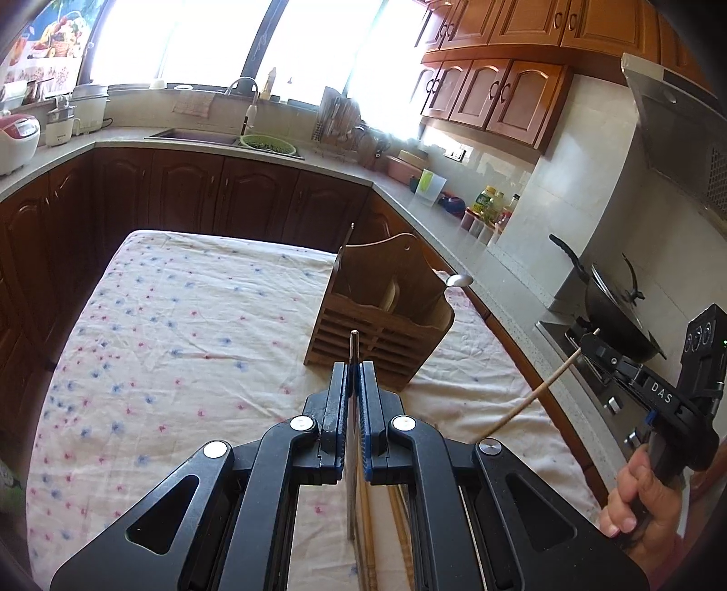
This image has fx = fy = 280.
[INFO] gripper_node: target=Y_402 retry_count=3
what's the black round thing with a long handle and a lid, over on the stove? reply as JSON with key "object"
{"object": "wok"}
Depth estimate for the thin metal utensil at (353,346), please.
0.14 m.
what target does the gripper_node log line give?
Y_402
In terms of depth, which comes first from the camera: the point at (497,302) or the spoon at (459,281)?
The nearer one is the spoon at (459,281).
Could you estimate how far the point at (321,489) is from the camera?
Depth: 0.23 m.
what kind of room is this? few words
a home kitchen
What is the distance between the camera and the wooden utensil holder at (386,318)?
Looks like 0.30 m.
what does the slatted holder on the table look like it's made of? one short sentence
It looks like it's made of brown wood.
